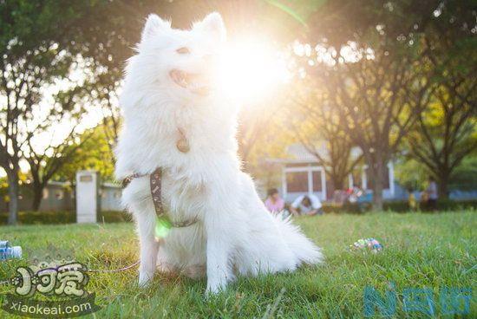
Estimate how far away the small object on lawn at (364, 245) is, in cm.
432.8
